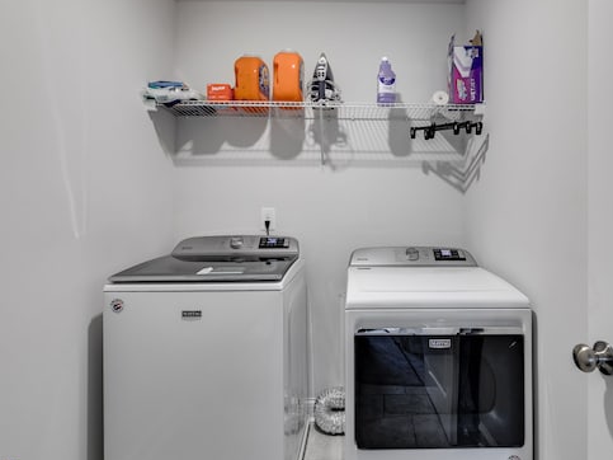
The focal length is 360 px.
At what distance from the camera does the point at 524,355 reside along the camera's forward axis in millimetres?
1286

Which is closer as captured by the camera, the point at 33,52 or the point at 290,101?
the point at 33,52

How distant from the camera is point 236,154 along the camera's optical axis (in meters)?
2.26

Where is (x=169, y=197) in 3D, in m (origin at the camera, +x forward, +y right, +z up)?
(2.24, -0.80, 0.20)

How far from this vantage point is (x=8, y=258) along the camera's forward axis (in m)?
1.27

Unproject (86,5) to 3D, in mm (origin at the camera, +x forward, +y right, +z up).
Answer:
(1527, -876, 910)

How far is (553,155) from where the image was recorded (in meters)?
1.12

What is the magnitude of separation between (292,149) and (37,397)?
160cm

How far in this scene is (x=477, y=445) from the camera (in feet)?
4.31

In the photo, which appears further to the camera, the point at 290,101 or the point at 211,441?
the point at 290,101

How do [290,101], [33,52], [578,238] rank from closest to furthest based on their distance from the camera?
1. [578,238]
2. [33,52]
3. [290,101]

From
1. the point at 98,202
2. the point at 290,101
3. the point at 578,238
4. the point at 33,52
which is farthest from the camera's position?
the point at 290,101

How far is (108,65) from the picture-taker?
5.48ft

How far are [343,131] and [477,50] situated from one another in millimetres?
855

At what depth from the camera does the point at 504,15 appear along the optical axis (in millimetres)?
1482

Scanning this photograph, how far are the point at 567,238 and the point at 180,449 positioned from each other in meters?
1.61

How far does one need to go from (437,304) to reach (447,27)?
175cm

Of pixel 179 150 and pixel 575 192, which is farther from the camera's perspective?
pixel 179 150

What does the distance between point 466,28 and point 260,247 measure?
180cm

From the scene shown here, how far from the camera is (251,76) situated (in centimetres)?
197

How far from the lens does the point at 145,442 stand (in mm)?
1519

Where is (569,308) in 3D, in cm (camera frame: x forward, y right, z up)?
(105, 83, -24)

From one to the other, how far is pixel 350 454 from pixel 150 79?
203 cm
